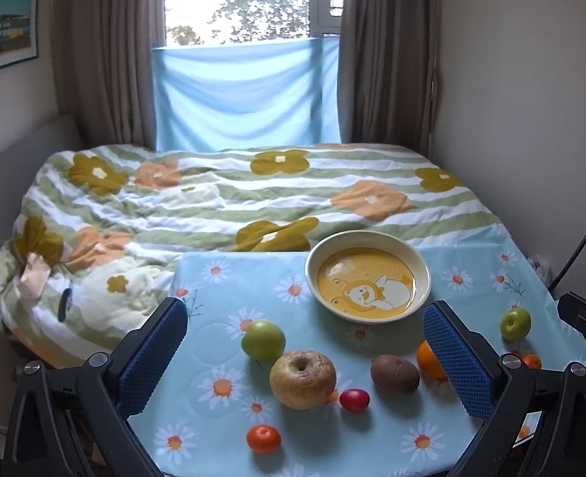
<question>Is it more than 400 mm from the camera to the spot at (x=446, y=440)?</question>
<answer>No.</answer>
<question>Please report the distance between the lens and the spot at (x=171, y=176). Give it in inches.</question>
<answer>45.7 in.</answer>
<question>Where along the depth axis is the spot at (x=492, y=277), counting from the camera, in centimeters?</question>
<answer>42.7 cm.</answer>
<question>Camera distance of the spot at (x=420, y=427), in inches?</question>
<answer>9.9 in.</answer>
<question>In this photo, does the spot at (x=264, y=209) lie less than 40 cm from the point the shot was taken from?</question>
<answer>No.</answer>
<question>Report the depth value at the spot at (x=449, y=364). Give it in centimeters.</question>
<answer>8.2 cm.</answer>
